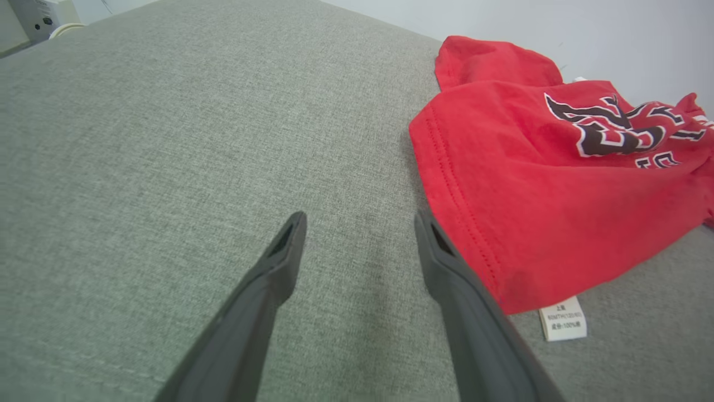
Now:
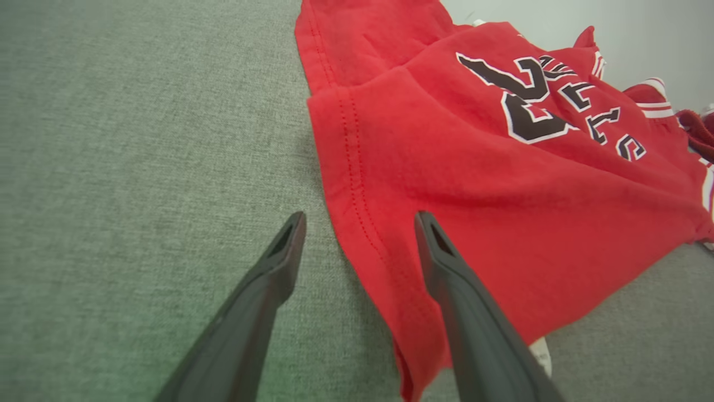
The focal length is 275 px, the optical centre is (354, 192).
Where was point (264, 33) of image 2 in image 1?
[415, 80]
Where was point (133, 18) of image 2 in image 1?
[324, 60]
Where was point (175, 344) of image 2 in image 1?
[380, 303]
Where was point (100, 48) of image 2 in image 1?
[309, 81]
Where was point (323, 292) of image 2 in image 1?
hidden
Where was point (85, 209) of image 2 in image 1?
[319, 197]
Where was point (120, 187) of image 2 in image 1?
[340, 186]
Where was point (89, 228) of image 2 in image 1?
[322, 210]
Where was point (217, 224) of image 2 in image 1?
[403, 223]
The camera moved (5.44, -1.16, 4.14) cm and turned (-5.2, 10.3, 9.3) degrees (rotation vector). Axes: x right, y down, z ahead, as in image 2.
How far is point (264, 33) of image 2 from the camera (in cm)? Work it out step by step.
In image 1: (415, 80)
Lens distortion: small
Corrected for the turn = (415, 80) rotated by (5.2, -10.3, -9.3) degrees = (345, 47)
Shift in x = 345 - 264 = 81 px
Pixels from centre = 345 - 354 = -9 px
Depth = (focal length * move right - pixels from centre * move ahead) / shift = (275 * 5.44 - (-9) * 4.14) / 81 = (1496 - (-37.26)) / 81 = 1533.26 / 81 = 18.9 cm
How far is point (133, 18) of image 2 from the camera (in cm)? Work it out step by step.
In image 1: (324, 60)
Lens distortion: too large to triangulate
Depth by eye ≈ 16.0 cm
